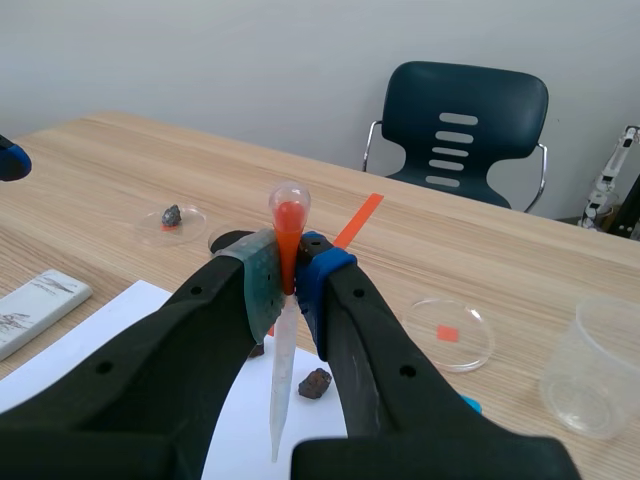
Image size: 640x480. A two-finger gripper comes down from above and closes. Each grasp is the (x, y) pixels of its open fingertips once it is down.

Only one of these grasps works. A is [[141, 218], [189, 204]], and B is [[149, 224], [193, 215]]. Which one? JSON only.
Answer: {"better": "B", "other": "misses"}

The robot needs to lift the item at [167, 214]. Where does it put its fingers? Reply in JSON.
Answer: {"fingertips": [[160, 229], [183, 210]]}

